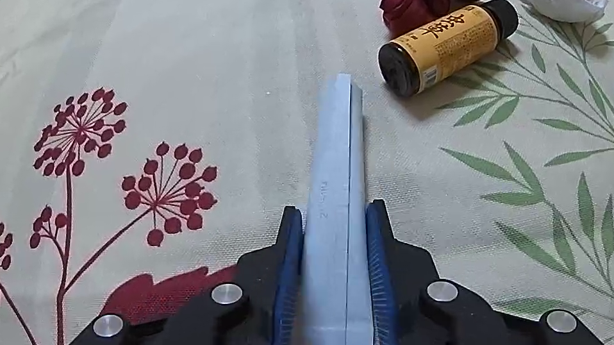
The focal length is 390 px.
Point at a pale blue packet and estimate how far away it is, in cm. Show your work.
Location: (338, 203)
Edges: (306, 215), (365, 215)
Span in the image = 365 − 306 = 59 px
Actual span ≈ 1.8 cm
Depth = focal length × actual span ÷ span in the image = 390 × 1.8 ÷ 59 = 11.9 cm
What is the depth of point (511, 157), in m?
0.14
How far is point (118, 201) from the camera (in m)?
0.14
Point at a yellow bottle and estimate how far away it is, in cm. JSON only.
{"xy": [447, 47], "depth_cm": 14.9}
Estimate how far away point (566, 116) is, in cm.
14.7
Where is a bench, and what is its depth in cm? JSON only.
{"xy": [213, 24], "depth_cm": 20.0}
